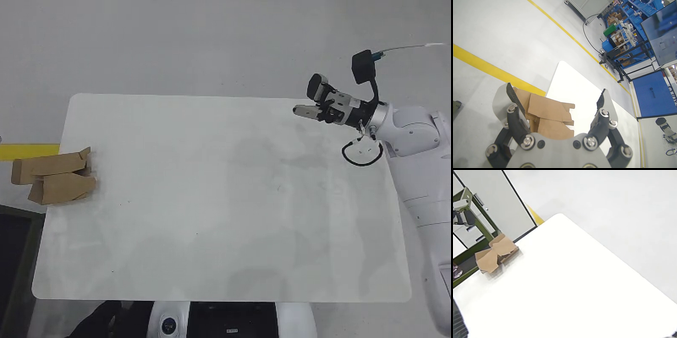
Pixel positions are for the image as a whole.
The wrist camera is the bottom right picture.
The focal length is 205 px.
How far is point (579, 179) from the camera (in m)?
2.532
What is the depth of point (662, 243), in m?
1.290
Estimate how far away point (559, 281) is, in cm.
51.1
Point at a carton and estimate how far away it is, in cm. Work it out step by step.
Position in the image: (497, 253)
Endpoints: (478, 267), (510, 240)
Apparent size = √((510 - 478)² + (267 - 240)²) = 42 px
True size ≈ 14.1 cm
Distance from the camera = focal length · true size / apparent size = 205 · 14.1 / 42 = 68.8 cm
